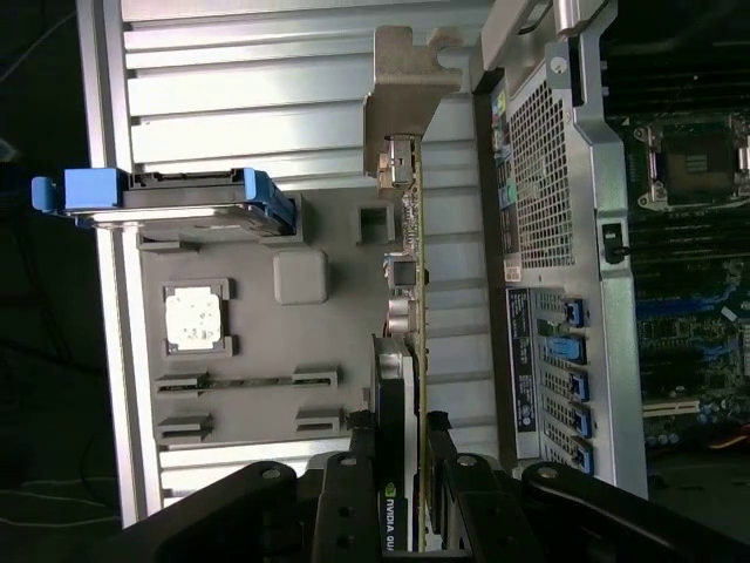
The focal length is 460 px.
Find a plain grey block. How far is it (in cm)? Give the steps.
Location: (300, 270)
Endpoints: (299, 251), (301, 304)
Span in the image = √((301 - 299)² + (304 - 251)²) = 53 px
Physical span ≈ 2.8 cm
Depth = focal length · physical span / span in the image = 460 · 2.8 / 53 = 24.3 cm
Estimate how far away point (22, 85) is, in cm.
124.7
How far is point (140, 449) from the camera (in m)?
0.395
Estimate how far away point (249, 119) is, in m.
0.391
